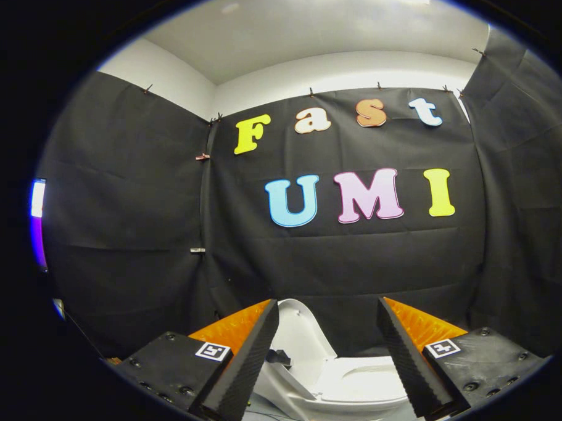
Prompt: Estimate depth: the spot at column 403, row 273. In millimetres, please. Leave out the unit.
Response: 879

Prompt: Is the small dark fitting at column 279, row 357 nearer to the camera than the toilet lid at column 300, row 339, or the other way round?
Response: small dark fitting

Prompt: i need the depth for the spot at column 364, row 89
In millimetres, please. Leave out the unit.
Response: 1275

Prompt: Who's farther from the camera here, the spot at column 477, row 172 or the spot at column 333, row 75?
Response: spot at column 333, row 75

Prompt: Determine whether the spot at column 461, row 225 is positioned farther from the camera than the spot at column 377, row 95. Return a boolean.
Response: false

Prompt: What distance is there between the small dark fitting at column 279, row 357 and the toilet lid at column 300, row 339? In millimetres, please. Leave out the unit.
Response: 239

